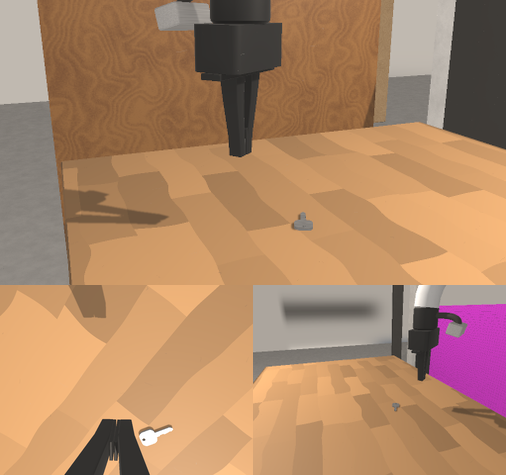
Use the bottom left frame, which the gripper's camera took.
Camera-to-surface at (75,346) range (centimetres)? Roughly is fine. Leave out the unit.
21
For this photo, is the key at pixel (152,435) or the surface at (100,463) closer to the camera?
surface at (100,463)
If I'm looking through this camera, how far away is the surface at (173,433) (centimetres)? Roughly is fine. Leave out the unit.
23
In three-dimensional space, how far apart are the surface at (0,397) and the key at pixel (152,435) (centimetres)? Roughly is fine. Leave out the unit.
20
